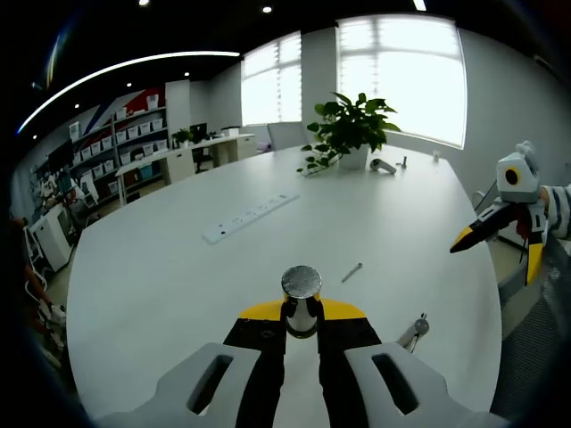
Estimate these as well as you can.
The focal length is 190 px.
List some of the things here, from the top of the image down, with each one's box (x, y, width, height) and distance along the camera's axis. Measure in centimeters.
green potted plant: [297, 93, 103, 81], 73.2 cm
white storage bin: [152, 119, 11, 12], 307.1 cm
gray office chair: [268, 122, 41, 29], 131.1 cm
green potted plant: [171, 128, 22, 20], 236.8 cm
white storage bin: [143, 143, 10, 13], 311.7 cm
white power strip: [203, 194, 96, 50], 39.4 cm

